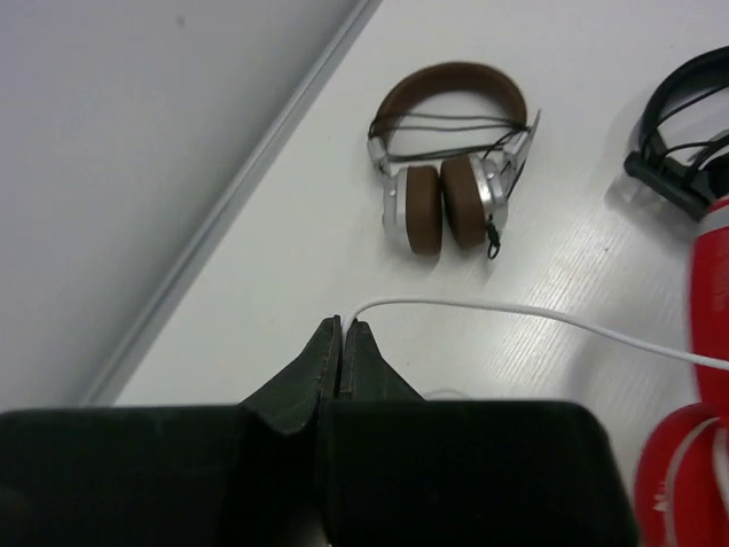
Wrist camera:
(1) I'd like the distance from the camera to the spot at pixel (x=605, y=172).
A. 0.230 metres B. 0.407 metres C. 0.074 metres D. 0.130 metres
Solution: B
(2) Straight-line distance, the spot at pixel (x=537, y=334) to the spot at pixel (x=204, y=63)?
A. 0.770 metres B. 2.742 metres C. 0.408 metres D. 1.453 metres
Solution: C
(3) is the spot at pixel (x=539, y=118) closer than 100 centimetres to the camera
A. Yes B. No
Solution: A
